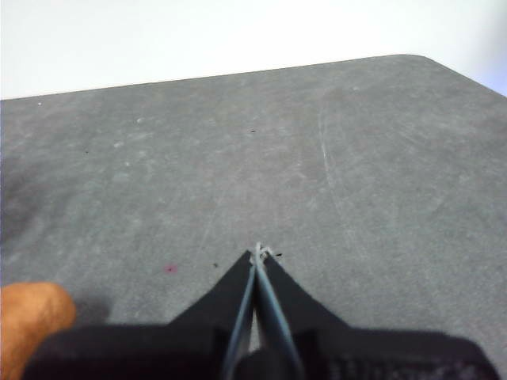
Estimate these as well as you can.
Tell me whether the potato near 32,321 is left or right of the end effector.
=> Left for the potato near 32,321.
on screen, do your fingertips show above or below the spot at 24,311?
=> In the 2D image, the fingertips are above the spot at 24,311.
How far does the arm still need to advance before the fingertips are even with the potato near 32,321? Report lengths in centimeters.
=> Estimated 5.0 centimeters.
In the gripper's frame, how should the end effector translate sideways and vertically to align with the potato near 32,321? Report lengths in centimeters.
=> You'd move 13.1 centimeters to the left and 7.4 centimeters down.
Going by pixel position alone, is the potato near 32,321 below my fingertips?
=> Yes.
